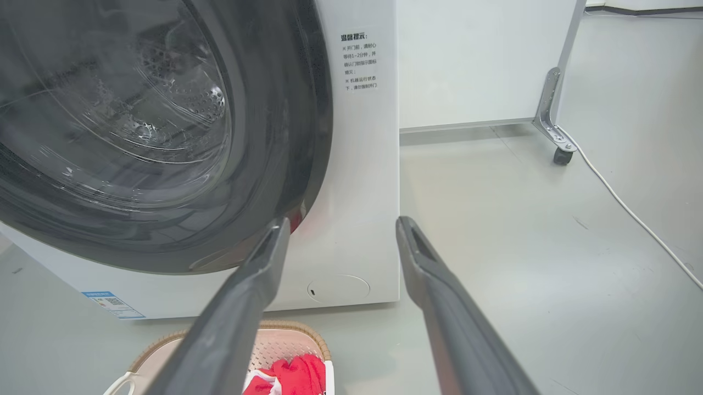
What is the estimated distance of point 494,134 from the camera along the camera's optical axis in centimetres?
89.4

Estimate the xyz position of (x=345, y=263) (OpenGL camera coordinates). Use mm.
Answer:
(-7, -101, -401)

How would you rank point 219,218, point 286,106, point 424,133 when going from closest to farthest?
point 286,106 < point 219,218 < point 424,133

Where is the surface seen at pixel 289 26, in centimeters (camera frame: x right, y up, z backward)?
(-4.0, 11.2, -17.7)

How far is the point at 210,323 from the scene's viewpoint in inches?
2.55

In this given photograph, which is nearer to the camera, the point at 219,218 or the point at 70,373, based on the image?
the point at 219,218

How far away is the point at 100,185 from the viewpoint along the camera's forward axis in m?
0.31

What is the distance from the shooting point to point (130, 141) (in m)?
0.31

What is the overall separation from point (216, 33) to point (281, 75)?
0.184 feet

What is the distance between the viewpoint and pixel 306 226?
1.144 ft

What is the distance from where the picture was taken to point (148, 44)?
253mm

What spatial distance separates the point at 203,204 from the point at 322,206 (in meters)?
0.14

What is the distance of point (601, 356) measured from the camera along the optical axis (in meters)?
0.39

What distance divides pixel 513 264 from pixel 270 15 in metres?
0.57

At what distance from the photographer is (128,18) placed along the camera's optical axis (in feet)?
0.78

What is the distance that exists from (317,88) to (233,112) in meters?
0.09

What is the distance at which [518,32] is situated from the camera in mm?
716

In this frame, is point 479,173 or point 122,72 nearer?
point 122,72

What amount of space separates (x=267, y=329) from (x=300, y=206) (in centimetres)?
20.0

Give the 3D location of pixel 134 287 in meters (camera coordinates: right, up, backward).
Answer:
(-0.358, -0.154, -0.438)

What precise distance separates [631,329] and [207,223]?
2.122ft

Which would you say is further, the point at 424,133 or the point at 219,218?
the point at 424,133

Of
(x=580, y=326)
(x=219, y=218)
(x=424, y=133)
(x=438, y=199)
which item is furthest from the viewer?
(x=424, y=133)
